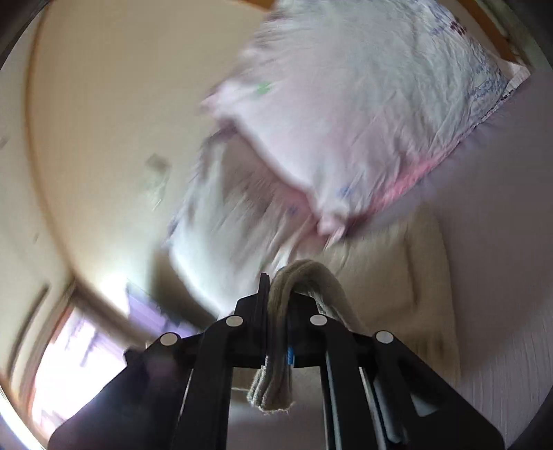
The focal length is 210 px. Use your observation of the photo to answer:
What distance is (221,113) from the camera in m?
0.422

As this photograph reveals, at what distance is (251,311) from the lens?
0.088 metres

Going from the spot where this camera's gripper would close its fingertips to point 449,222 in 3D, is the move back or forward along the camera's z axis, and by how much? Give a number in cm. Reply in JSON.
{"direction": "forward", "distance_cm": 7.0}

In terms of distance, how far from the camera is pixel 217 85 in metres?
0.396

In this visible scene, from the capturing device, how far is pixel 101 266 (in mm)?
1109

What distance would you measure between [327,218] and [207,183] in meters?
0.254

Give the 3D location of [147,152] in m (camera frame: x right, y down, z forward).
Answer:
(-0.401, -0.235, 0.544)

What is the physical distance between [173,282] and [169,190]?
544 mm

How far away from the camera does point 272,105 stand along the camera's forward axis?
0.927 ft

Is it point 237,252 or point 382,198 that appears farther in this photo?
point 237,252

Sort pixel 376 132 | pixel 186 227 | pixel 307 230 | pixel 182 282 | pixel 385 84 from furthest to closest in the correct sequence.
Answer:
pixel 182 282 > pixel 186 227 > pixel 307 230 > pixel 376 132 > pixel 385 84

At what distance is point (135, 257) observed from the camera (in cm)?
90.4

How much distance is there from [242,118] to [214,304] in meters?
0.524

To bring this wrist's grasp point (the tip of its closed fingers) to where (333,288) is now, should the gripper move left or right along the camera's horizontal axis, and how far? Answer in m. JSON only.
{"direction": "right", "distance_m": 0.028}

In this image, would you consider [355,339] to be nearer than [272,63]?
Yes

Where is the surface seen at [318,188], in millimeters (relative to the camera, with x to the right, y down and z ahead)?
(65, -64, 328)

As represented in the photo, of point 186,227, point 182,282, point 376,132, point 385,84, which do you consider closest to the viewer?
point 385,84

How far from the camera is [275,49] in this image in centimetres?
22.8

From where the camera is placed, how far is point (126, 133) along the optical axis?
0.509 m

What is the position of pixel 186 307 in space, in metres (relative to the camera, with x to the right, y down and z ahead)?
(-0.520, 0.453, 1.094)

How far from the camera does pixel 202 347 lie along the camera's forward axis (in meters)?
0.061

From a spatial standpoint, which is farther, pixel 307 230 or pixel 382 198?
pixel 307 230

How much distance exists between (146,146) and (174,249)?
33.6cm

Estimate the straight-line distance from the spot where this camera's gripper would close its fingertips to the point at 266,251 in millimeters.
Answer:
316

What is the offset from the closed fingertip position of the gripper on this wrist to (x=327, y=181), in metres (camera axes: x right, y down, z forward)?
(0.074, -0.107, 0.183)

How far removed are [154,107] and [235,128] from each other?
0.282 m

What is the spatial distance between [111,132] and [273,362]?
80.7 cm
